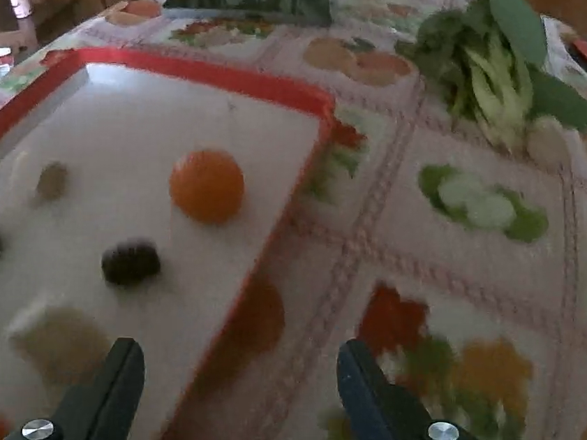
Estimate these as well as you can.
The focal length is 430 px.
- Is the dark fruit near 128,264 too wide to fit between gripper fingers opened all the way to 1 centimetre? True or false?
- True.
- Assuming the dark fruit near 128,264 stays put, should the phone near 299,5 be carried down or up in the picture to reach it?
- Down.
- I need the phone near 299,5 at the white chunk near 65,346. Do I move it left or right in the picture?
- Left.
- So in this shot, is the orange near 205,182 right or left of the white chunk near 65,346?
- Right.
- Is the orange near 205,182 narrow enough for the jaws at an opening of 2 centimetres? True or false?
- False.
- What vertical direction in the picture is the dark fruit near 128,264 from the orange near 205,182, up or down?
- Down.
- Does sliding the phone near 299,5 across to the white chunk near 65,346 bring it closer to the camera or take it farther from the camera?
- Closer.
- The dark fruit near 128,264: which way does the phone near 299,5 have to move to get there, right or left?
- Left.
